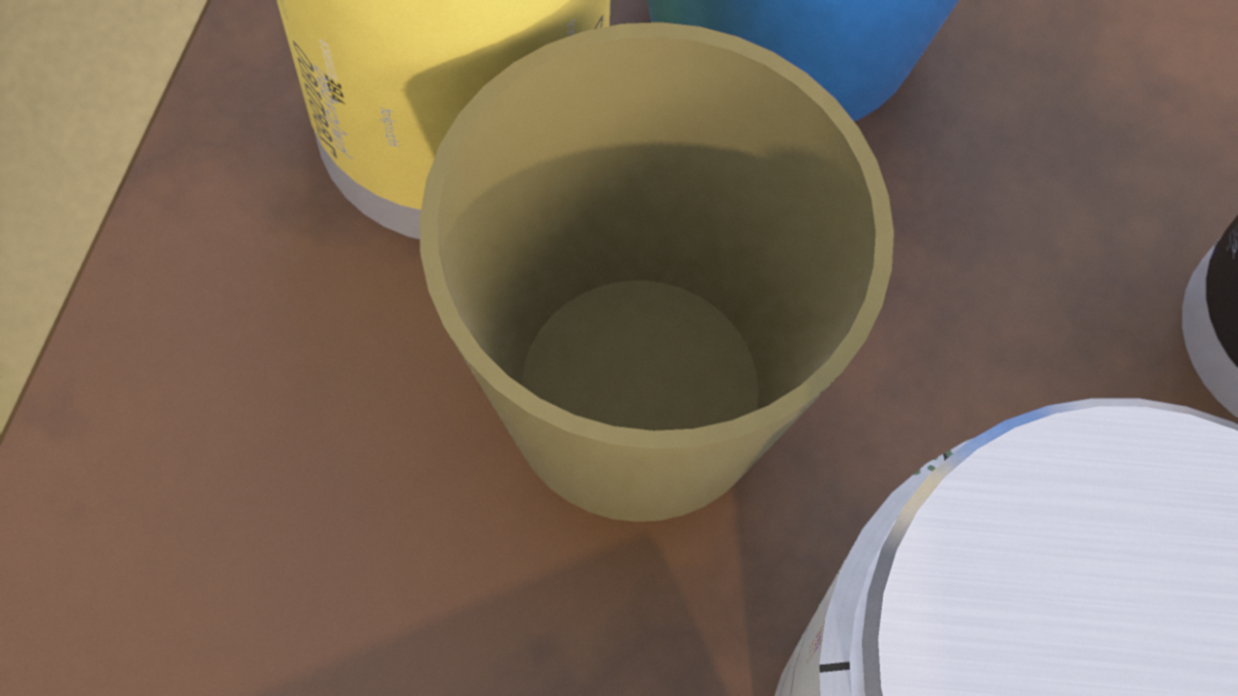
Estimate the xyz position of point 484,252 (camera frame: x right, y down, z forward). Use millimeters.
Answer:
(-25, -18, 315)

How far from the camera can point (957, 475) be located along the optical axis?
244mm

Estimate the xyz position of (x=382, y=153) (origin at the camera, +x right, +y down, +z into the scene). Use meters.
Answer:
(-0.047, -0.039, 0.339)

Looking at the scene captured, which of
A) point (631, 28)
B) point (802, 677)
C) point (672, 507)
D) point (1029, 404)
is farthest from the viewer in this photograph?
point (1029, 404)

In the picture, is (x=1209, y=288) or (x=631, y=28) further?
(x=1209, y=288)

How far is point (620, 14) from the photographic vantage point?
39.5cm

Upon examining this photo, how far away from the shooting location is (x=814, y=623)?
27.9cm

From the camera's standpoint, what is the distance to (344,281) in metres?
0.367

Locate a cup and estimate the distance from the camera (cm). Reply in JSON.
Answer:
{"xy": [654, 258], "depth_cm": 35.7}

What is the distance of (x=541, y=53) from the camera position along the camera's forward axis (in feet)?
0.973

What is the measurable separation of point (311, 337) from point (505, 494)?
0.054 meters

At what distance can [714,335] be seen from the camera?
0.360m

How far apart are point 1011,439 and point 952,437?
4.38 inches

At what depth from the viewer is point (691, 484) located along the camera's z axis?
0.309 m

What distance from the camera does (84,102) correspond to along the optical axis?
53.36 inches

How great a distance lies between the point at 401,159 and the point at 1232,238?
168 mm

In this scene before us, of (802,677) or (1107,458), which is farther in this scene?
(802,677)

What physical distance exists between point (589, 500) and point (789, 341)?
0.165 ft
